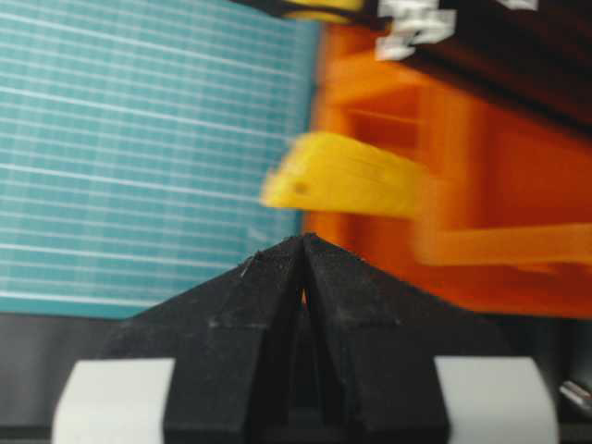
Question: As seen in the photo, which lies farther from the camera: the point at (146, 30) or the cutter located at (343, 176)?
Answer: The point at (146, 30)

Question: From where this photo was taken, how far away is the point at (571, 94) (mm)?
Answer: 190 mm

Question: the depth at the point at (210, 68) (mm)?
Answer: 422 mm

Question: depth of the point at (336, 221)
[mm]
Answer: 271 mm

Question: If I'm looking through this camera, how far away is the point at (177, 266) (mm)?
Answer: 398 mm

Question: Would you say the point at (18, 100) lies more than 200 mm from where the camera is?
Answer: Yes

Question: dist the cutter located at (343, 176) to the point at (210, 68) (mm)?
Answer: 206 mm

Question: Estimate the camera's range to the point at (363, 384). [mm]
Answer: 78 mm

